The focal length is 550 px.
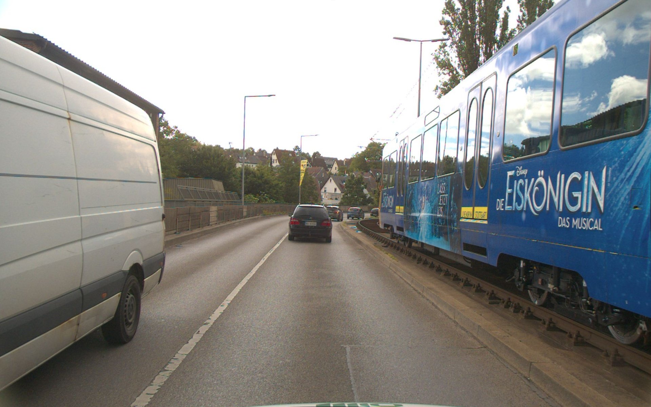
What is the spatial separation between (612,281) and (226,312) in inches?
194

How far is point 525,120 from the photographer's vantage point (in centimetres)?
1222

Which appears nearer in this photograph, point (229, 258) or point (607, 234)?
point (607, 234)

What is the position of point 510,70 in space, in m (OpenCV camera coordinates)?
(2.42, -1.66, 7.36)

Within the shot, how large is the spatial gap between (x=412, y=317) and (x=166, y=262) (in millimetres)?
3347

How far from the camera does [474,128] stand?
29.1 ft

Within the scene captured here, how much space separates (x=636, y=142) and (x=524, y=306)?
382 cm

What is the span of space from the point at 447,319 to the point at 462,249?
7.09ft

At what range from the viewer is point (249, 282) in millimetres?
10423

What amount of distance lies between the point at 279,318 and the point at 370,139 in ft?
122

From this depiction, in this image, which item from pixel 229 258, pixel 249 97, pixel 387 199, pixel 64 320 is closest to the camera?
pixel 64 320

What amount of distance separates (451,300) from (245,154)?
4307cm

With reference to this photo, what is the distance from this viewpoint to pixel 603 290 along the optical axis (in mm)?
4835

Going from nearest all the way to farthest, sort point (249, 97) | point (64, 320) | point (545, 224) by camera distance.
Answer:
point (64, 320)
point (545, 224)
point (249, 97)

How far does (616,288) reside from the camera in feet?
15.2

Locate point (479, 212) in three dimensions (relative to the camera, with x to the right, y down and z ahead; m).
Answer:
(2.26, 0.18, 8.33)

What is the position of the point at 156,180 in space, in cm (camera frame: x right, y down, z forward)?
(-219, -24, 687)

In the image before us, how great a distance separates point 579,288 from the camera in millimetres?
5271

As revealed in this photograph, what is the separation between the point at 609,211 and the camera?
4.67 m

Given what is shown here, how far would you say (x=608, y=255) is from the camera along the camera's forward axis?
472cm

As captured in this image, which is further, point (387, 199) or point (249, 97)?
point (249, 97)

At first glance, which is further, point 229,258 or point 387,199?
point 387,199

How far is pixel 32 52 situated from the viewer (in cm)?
398
